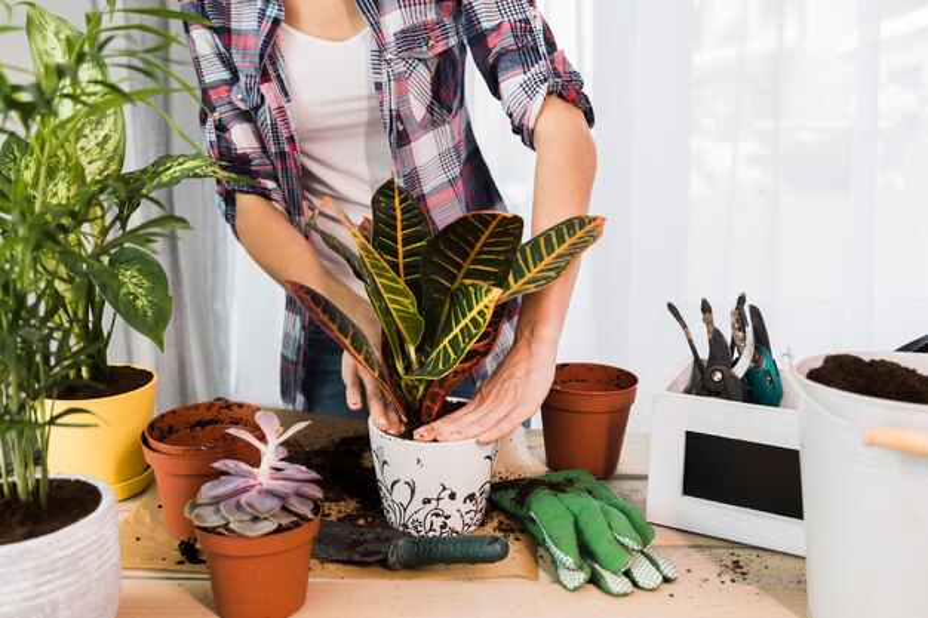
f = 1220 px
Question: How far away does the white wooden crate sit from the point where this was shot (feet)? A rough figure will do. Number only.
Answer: 4

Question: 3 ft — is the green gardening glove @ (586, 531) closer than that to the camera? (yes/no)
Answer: no

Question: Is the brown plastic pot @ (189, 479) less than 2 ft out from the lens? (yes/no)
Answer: no

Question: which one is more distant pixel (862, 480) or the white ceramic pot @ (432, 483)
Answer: white ceramic pot @ (432, 483)

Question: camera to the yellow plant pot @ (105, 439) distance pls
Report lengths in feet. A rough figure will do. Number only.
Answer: 4

